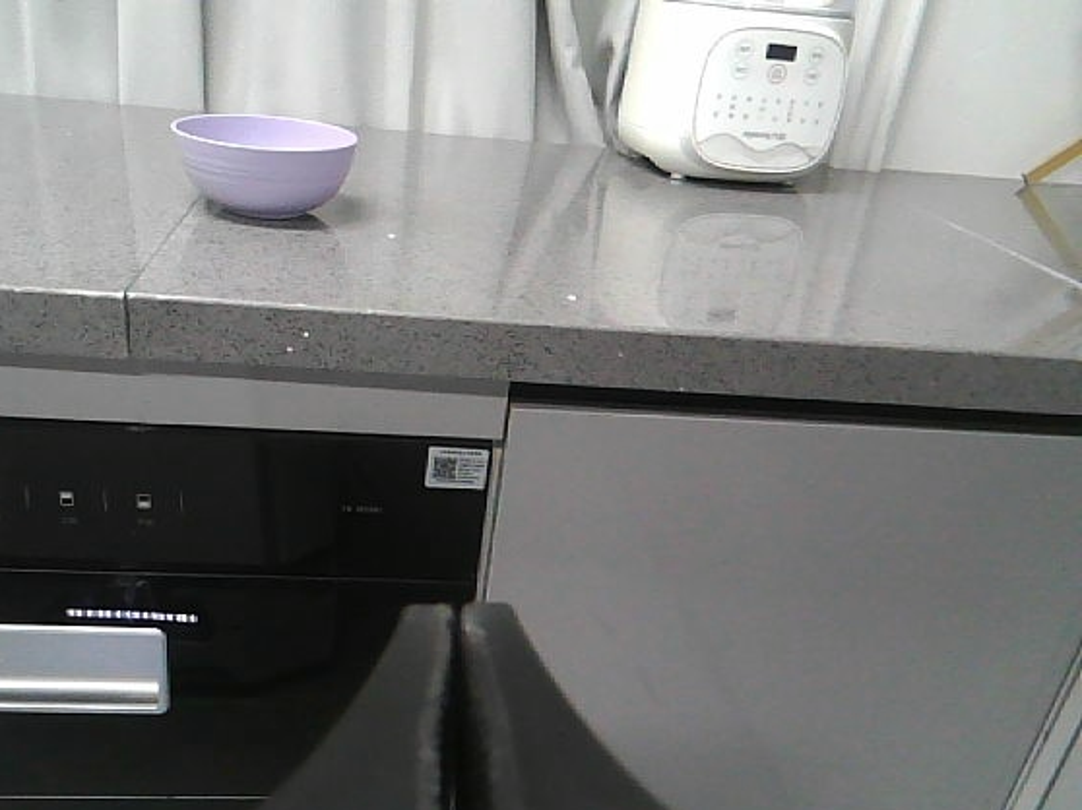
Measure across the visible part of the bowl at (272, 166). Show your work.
Real size ≈ 11.6 cm
Endpoints: (185, 166), (350, 166)
Size in pixels = 350 - 185 = 165 px
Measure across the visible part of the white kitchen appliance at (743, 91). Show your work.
Real size ≈ 22.7 cm
Endpoints: (623, 91), (844, 91)
Size in pixels = 844 - 623 = 221 px
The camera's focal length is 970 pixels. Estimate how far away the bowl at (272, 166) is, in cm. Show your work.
Depth = focal length * real size / size in pixels = 970 * 11.6 / 165 = 68.2 cm
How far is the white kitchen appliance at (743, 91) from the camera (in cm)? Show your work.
Depth = focal length * real size / size in pixels = 970 * 22.7 / 221 = 99.6 cm
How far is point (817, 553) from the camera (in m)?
0.676
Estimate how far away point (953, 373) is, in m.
0.607
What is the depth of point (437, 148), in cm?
105.7
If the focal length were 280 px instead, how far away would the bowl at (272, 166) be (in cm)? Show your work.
Depth = focal length * real size / size in pixels = 280 * 11.6 / 165 = 19.7 cm
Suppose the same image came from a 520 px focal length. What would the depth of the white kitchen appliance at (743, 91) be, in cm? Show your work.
Depth = focal length * real size / size in pixels = 520 * 22.7 / 221 = 53.4 cm
